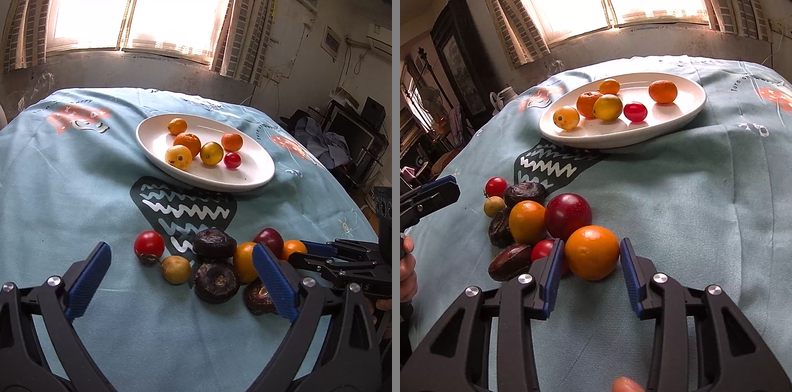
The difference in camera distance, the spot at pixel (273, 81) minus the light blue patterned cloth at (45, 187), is 920 mm.
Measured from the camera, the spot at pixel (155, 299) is 143 mm away.
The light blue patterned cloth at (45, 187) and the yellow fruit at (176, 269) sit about 189 mm from each other.
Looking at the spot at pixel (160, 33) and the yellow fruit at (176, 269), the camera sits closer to the yellow fruit at (176, 269).
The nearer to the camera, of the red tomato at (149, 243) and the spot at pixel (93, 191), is the red tomato at (149, 243).
